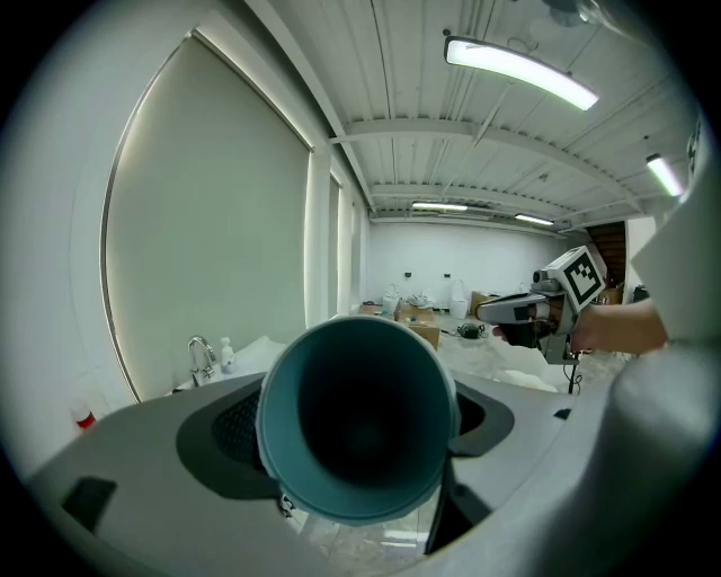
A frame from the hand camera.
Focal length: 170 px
the point at <419, 267> distance from lens - 15 ft.
camera depth of the point at <451, 145> - 6 ft.
z offset the point at <454, 318> from the point at <465, 182> - 4 ft.
which farther the point at <463, 281> vs the point at <211, 318> - The point at <463, 281>.
the point at <463, 281> ↔ the point at <211, 318> distance - 17 ft.
viewer distance to the point at <452, 311> - 13 ft.
